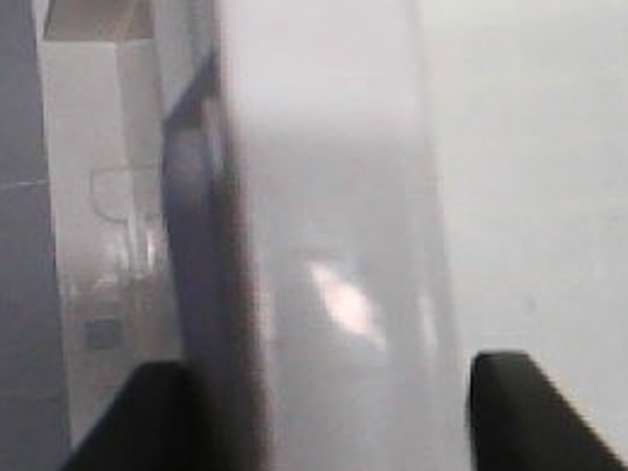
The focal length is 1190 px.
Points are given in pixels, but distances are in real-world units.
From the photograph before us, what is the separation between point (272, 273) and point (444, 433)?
0.017 metres

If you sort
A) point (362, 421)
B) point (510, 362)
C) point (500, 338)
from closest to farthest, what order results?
point (362, 421) → point (510, 362) → point (500, 338)

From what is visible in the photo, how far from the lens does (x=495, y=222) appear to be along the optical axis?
317mm

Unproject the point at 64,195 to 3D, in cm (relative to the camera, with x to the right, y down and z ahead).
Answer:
(-6.6, -1.1, 31.6)

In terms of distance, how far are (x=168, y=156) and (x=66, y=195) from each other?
0.199 m

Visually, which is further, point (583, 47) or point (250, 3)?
point (583, 47)

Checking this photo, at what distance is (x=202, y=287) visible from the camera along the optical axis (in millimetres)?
107

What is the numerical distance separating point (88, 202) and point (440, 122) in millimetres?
95

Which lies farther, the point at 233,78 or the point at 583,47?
the point at 583,47

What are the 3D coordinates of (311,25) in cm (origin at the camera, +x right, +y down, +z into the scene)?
(0.0, -1.6, 9.0)

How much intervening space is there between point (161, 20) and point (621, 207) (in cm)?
21.8

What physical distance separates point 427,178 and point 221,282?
1.9 cm

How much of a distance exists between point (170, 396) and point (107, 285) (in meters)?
0.199

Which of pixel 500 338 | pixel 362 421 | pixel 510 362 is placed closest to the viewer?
pixel 362 421

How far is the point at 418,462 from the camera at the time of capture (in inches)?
3.24

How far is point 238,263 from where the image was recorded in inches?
3.50

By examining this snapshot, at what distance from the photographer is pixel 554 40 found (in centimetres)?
32.7

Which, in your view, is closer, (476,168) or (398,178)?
(398,178)

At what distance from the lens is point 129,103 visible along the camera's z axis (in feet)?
0.999

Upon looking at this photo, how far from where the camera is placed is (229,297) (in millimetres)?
93

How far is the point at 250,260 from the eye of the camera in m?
0.087

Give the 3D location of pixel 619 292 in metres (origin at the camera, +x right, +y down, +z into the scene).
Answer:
(0.082, 0.015, 0.320)

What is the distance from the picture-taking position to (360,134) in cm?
8.9
